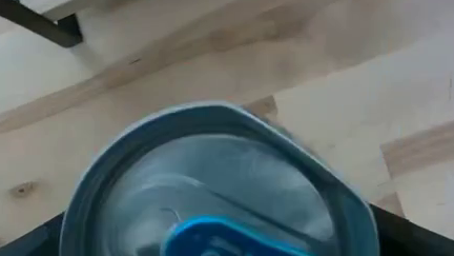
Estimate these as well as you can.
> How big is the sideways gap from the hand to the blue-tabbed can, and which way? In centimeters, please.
I'd say 0.5 centimetres to the left.
